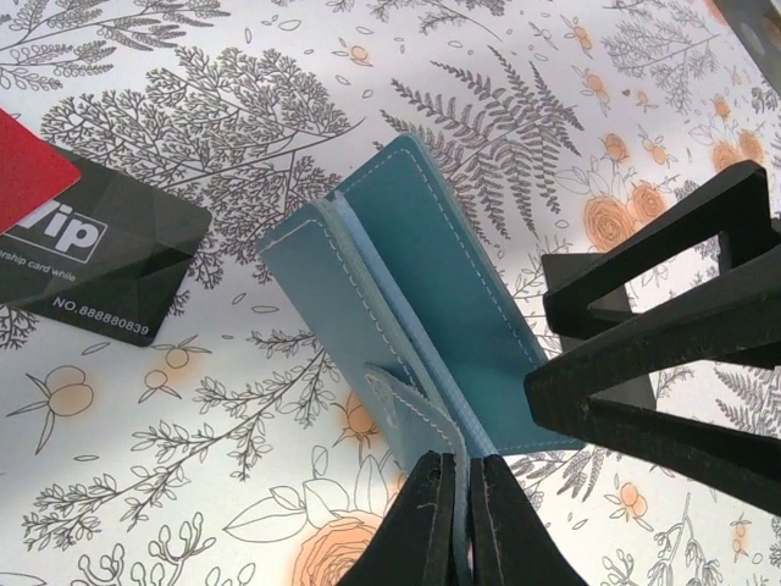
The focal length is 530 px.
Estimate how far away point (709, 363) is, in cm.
30.2
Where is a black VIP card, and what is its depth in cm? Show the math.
Location: (87, 265)
Opposite edges: (48, 316), (107, 169)
Apparent span = √((107 − 48)² + (316 − 169)²) = 158 px
Actual span ≈ 5.3 cm
Depth = focal length × actual span ÷ apparent span = 530 × 5.3 ÷ 158 = 17.8 cm
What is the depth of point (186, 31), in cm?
20.7
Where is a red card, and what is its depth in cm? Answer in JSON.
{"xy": [0, 171], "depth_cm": 16.3}
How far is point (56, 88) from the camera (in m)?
0.178
